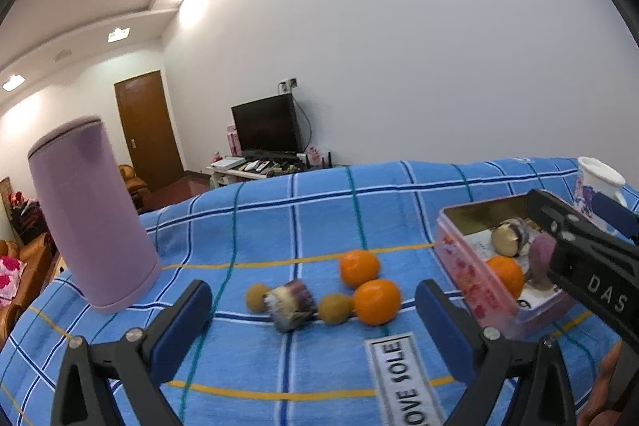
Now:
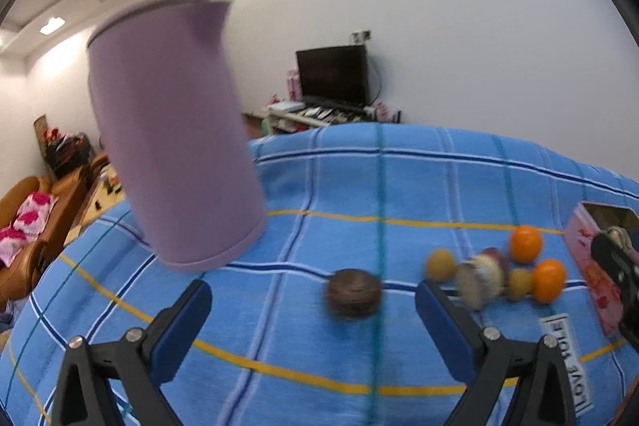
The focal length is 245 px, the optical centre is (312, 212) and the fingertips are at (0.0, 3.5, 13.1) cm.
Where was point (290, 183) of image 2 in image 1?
[176, 243]
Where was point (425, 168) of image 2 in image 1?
[271, 216]
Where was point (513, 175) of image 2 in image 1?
[362, 202]
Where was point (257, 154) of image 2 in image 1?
[157, 222]
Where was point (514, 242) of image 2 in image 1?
[342, 269]
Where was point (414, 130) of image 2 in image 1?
[266, 184]
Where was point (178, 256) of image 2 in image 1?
[99, 301]
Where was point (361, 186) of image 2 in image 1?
[221, 239]
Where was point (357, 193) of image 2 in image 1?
[219, 246]
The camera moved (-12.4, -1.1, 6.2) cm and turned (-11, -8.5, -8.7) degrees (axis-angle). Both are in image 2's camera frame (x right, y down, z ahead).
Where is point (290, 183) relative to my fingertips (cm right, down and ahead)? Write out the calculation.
In image 1: (176, 243)
Lens distortion: too large to triangulate
Depth by eye ~ 28.5 cm
Right of the camera = (x - centre x) * depth / focal length = (290 - 312) * 28.5 / 245 = -2.6 cm
Down from the camera = (y - centre y) * depth / focal length = (183 - 212) * 28.5 / 245 = -3.4 cm
From the fingertips = (right, down, depth) - fingertips = (-2.6, -3.4, 28.5) - (0.0, 3.5, 13.1) = (-2.6, -6.9, 15.4) cm
Between the fingers? no
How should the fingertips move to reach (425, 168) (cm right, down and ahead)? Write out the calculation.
In image 1: (271, 216)
Lens distortion: too large to triangulate
Depth by eye ~ 24.2 cm
Right of the camera ~ 12.2 cm
Down from the camera ~ -4.7 cm
From the fingertips = (right, down, depth) - fingertips = (12.2, -4.7, 24.2) - (0.0, 3.5, 13.1) = (12.2, -8.2, 11.1) cm
Between the fingers? no
